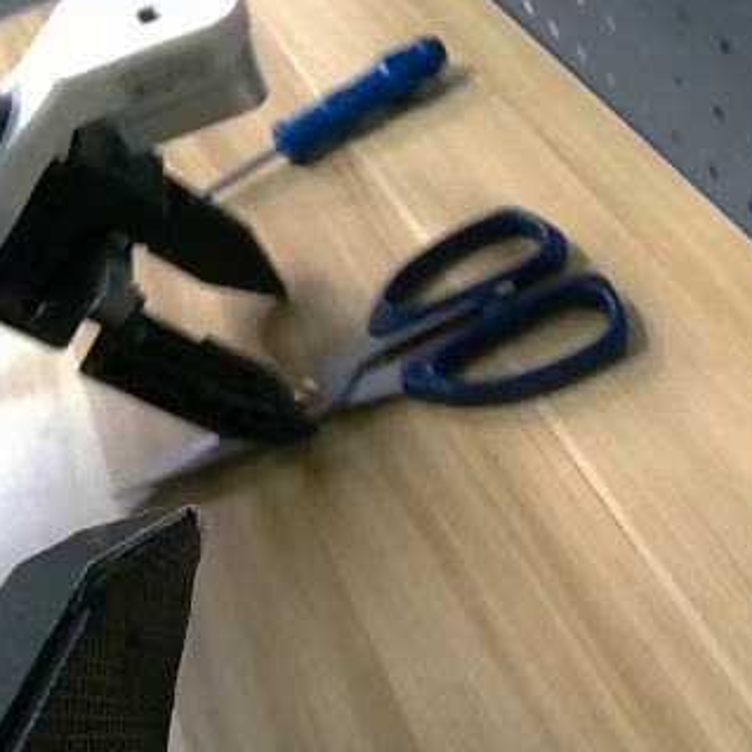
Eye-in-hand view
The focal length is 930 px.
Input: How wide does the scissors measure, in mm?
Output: 106
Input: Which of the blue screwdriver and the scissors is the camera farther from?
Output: blue screwdriver
